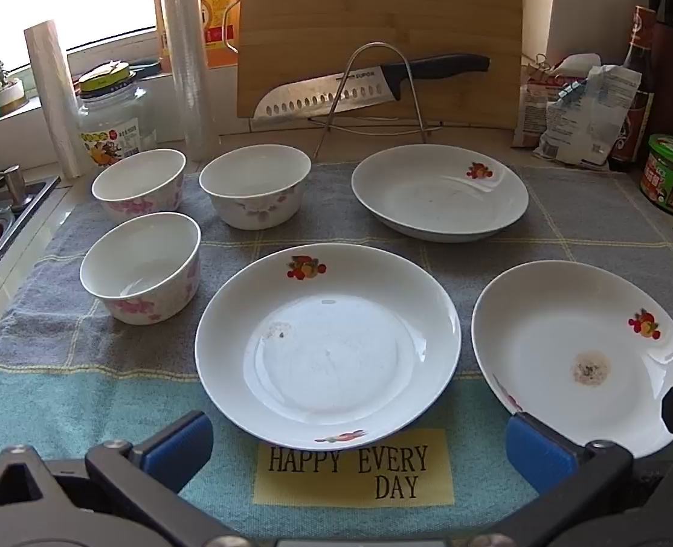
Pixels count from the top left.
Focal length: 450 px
A string stretched from the surface at [157, 462] to the surface at [486, 457] would measure 218 mm.
Of the surface at [157, 462] and the surface at [393, 416], the one sitting further away is the surface at [393, 416].
Between the surface at [423, 196] and the surface at [217, 540], the lens is nearest to the surface at [217, 540].
Comparing how far the surface at [61, 480] and the surface at [400, 314] are from the camera, the nearer is the surface at [61, 480].
From where the picture was taken, the surface at [486, 457] is about 256 mm away.
The surface at [393, 416] lies at a distance from the surface at [217, 540] of about 211 mm.
